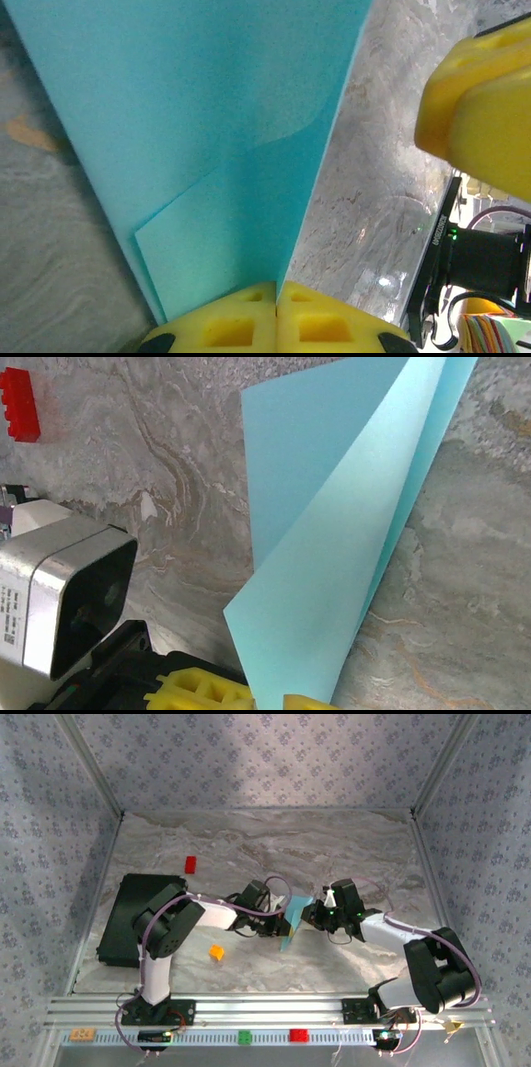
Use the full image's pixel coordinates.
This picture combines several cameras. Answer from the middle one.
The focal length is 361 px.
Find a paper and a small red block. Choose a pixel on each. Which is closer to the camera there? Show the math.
Paper: at (338, 568), depth ~ 11.3 cm
Small red block: at (19, 403), depth ~ 35.9 cm
Compare the depths: 11.3 < 35.9
Answer: paper
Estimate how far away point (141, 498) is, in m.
0.23
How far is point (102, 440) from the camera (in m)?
0.26
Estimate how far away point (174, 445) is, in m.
0.19
